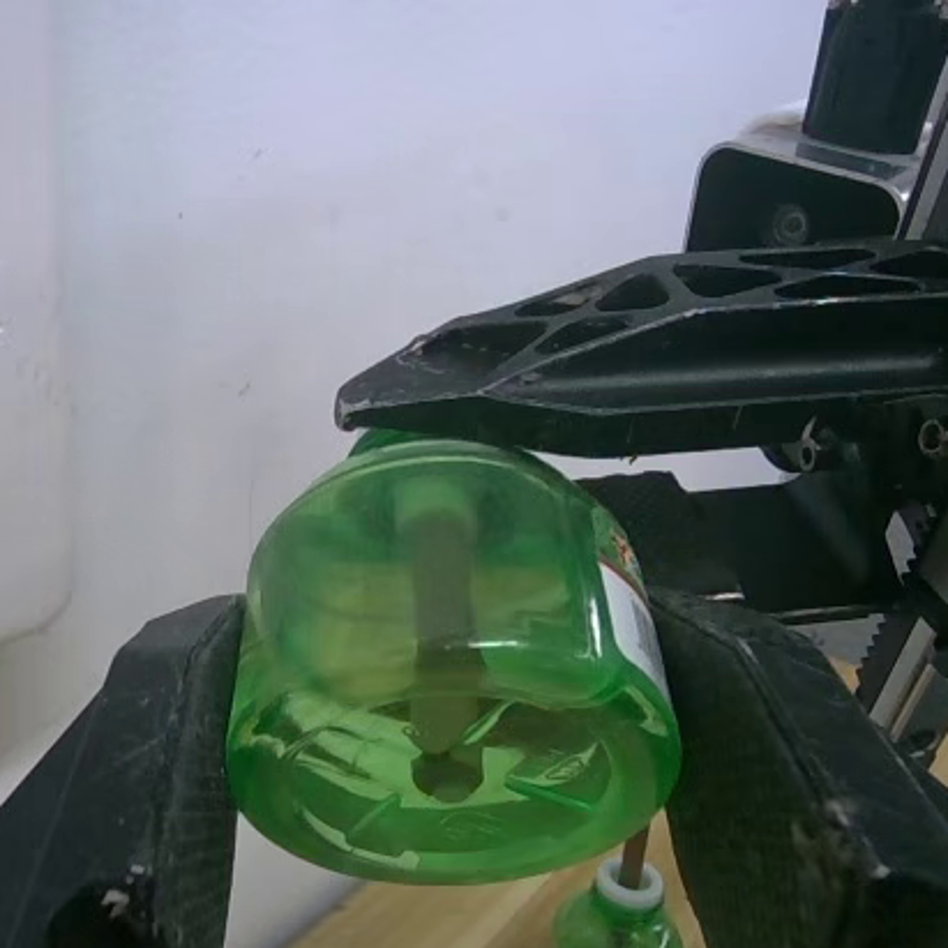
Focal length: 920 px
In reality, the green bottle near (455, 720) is 38 millimetres wide.
